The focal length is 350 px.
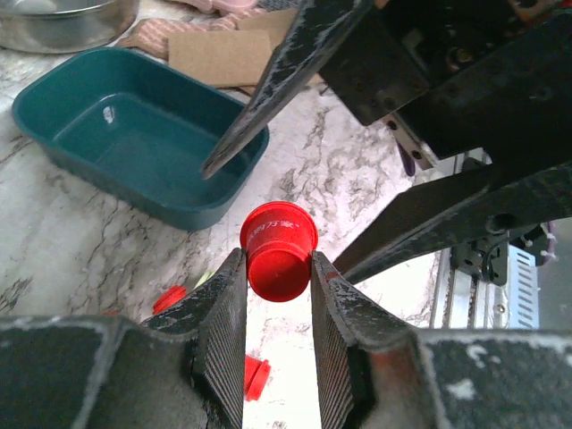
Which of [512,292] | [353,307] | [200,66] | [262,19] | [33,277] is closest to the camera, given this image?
[353,307]

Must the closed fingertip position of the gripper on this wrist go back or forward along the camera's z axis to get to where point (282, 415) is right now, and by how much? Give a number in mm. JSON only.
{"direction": "forward", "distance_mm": 157}

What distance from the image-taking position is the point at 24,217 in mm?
351

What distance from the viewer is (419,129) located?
0.171m

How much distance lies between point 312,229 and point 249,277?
0.045m

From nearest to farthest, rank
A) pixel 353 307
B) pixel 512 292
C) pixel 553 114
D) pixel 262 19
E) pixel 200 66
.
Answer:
pixel 353 307 < pixel 553 114 < pixel 512 292 < pixel 200 66 < pixel 262 19

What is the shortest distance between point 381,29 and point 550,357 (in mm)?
131

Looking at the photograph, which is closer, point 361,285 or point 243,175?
point 243,175

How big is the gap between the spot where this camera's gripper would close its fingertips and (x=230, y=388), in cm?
6.8

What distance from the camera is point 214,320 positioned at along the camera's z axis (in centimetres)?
7.7

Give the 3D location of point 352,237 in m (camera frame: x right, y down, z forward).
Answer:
(0.080, 0.026, 0.422)

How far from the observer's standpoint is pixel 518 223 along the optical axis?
125 millimetres

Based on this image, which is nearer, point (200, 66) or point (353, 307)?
point (353, 307)

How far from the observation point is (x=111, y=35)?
475 mm

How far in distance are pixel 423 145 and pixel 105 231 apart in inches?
12.63

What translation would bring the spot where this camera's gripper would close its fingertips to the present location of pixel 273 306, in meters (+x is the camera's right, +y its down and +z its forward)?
(-0.007, 0.074, 0.208)

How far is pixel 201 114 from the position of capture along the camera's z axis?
1.432 ft

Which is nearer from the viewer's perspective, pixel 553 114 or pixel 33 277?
pixel 553 114

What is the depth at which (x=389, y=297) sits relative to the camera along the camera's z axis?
39.2 cm

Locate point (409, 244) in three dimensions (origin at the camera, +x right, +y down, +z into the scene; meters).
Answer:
(0.049, 0.011, 0.139)

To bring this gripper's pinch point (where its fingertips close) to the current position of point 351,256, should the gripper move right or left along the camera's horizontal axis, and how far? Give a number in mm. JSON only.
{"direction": "right", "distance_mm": 36}

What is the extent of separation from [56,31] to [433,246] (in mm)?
501

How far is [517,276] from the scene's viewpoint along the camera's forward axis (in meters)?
0.443

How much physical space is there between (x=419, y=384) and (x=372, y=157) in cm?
48.6

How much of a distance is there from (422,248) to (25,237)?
37.1 cm

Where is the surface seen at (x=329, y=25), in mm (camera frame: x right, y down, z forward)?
(14, -63, 115)

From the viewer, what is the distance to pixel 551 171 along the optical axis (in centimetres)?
11.0
